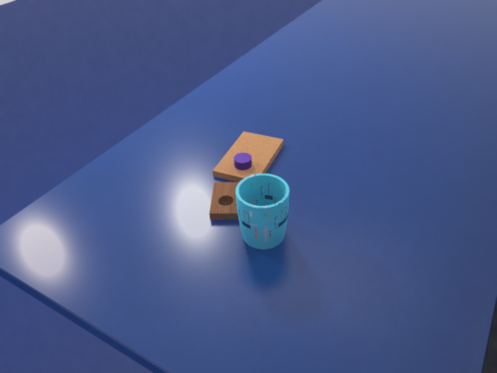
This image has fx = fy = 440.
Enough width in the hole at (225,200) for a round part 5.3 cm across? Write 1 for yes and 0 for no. 0
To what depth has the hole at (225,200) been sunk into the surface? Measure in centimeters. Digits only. 1.2
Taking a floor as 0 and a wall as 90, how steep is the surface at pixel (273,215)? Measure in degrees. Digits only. 89
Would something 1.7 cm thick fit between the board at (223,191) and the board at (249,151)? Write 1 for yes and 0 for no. 0
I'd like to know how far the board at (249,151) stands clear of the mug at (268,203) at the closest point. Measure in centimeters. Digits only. 6.1
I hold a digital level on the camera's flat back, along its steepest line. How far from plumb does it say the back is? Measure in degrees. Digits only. 39
